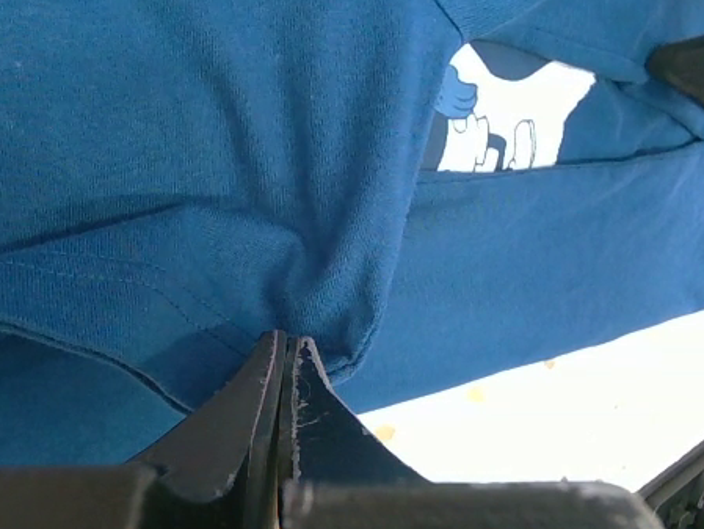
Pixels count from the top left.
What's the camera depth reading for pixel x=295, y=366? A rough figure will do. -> About 12 cm.
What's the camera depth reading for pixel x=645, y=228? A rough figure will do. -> About 35 cm.
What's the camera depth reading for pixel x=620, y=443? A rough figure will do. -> About 43 cm.
